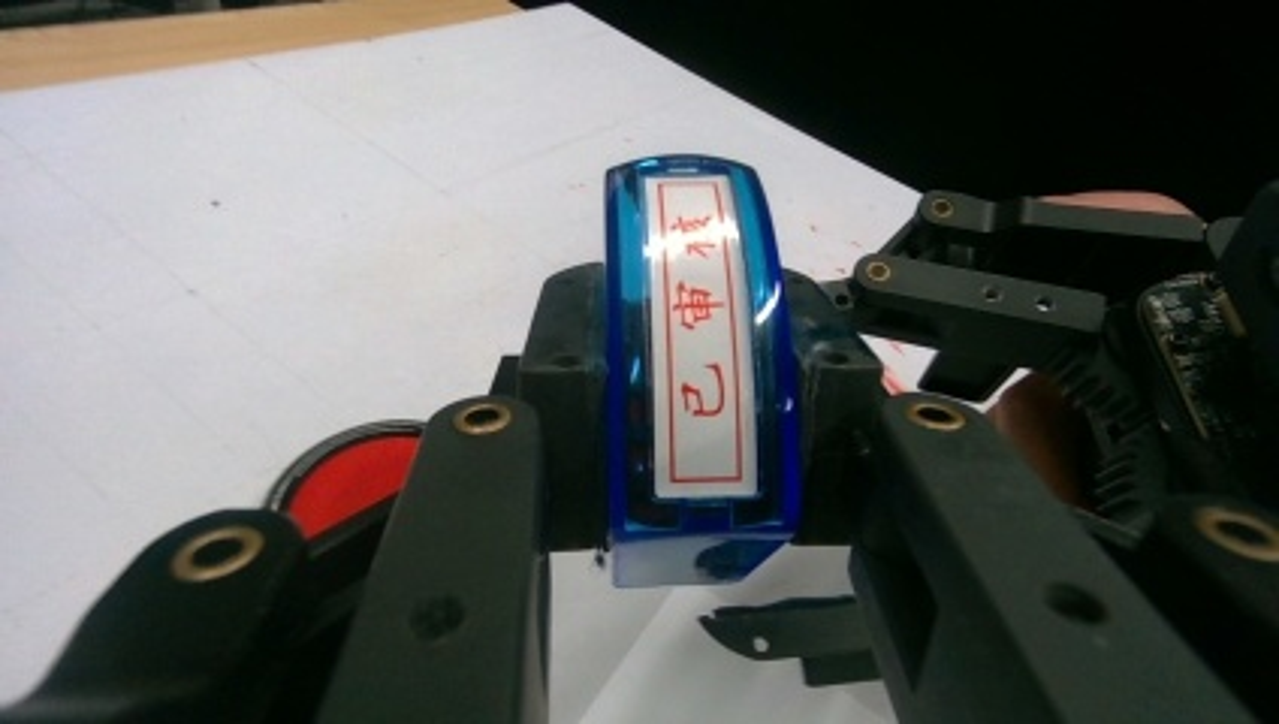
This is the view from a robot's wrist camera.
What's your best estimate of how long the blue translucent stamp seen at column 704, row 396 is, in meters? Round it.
Approximately 0.07 meters.

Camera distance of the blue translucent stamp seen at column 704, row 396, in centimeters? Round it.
Roughly 9 centimeters.

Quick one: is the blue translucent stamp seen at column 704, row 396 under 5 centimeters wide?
Yes.

